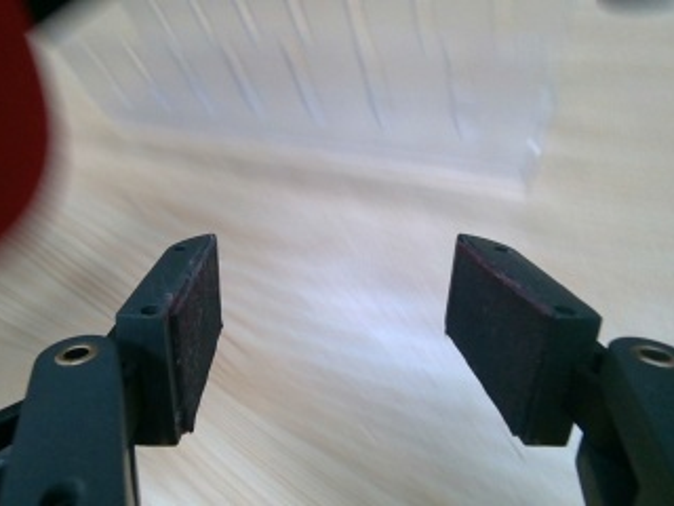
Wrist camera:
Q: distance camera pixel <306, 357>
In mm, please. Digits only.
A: 185
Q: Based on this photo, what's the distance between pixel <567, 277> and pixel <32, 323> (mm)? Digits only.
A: 256
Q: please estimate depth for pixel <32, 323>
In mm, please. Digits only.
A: 226
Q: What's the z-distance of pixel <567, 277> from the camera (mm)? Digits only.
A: 187
